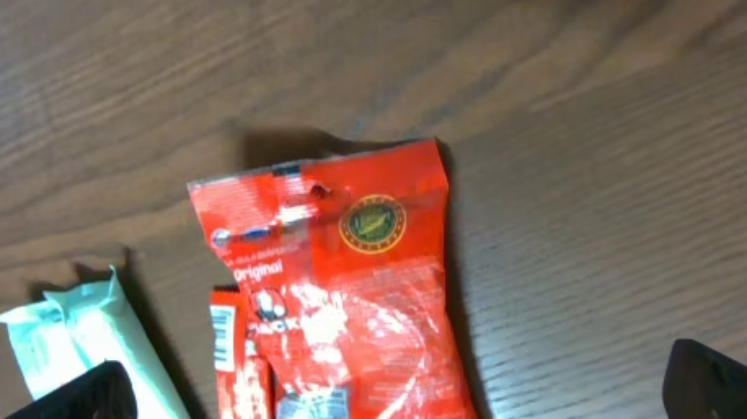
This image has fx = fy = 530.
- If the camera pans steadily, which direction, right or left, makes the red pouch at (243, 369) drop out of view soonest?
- Right.
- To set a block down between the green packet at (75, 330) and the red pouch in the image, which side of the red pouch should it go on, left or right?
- Left.
